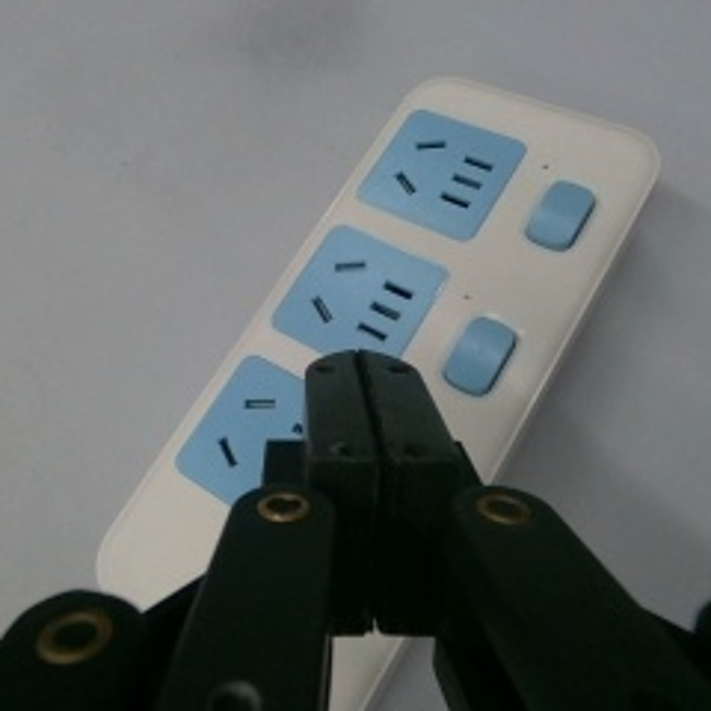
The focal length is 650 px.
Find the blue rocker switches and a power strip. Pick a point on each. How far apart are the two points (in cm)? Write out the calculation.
Blue rocker switches: pixel (481, 356), depth ≈ 14.6 cm
Power strip: pixel (404, 297), depth ≈ 15.7 cm
Offset across the image ≈ 2.1 cm
Depth offset = 15.7 - 14.6 = 1.1 cm
Total distance = sqrt(offset across the image^2 + depth offset^2) = sqrt(2.1^2 + 1.1^2) = 2.4 cm
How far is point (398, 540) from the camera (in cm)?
7.6
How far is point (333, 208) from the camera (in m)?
0.172
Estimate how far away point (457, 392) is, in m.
0.145
